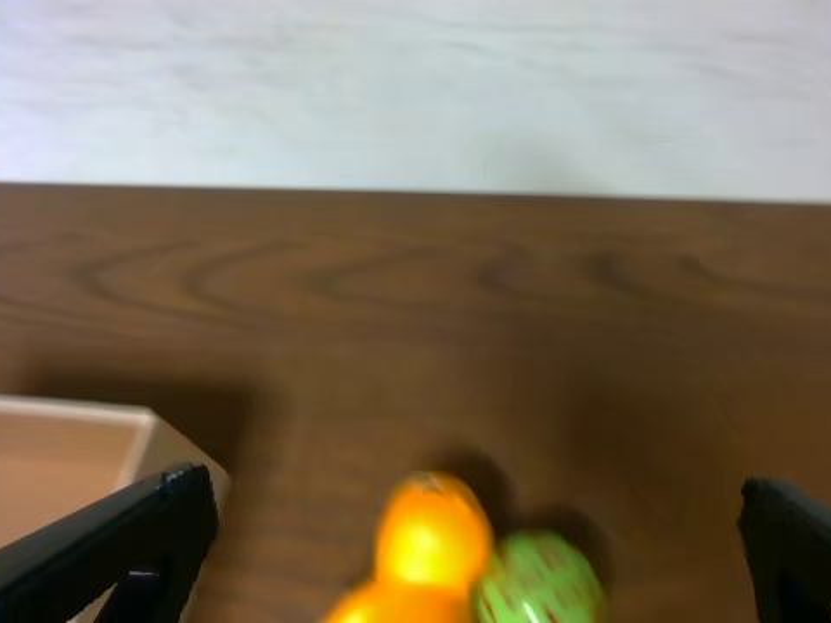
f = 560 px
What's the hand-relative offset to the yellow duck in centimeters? Left 2.1cm; down 15.6cm; forward 13.6cm.
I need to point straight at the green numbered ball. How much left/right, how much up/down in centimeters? Right 3.0cm; down 16.2cm.
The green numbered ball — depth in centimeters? 27.0cm.
